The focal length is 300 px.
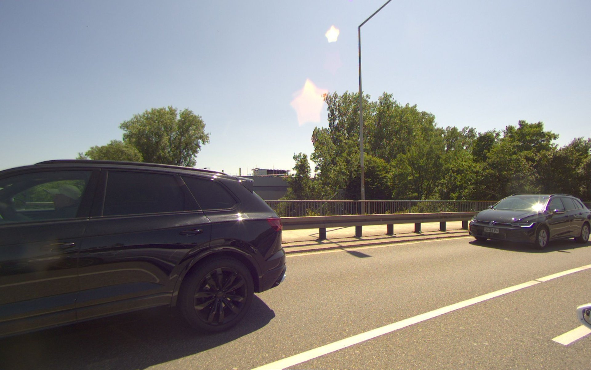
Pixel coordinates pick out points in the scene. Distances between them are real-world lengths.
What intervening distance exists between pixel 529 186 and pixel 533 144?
9.67m

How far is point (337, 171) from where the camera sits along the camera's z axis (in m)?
50.2

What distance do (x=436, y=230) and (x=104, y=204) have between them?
9.96 meters

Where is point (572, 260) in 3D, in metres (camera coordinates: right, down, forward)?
(5.90, 1.51, 6.49)

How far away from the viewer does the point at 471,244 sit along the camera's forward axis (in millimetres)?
8390

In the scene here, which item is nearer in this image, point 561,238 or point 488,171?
point 561,238

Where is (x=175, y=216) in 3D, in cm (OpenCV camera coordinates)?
(-120, 27, 298)

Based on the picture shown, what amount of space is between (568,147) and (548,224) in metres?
23.3

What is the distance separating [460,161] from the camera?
35491mm

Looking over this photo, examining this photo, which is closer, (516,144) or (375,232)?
(375,232)

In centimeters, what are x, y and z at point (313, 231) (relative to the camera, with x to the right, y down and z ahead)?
(50, 134, 957)

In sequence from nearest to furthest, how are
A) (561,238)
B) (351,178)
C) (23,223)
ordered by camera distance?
(23,223) < (561,238) < (351,178)

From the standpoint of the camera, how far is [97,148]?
75.9 metres

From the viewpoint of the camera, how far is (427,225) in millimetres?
11630

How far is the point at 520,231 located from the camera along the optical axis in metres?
8.28

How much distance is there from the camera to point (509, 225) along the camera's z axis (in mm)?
8354

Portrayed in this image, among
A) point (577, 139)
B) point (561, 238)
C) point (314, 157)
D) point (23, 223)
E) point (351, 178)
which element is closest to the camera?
point (23, 223)

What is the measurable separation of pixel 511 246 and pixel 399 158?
126 feet

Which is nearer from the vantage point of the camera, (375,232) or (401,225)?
(375,232)

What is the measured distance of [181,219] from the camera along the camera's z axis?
2.98 metres

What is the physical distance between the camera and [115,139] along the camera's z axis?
74.7m

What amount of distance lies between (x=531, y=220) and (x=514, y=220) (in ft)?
1.53

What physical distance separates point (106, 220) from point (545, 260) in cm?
814
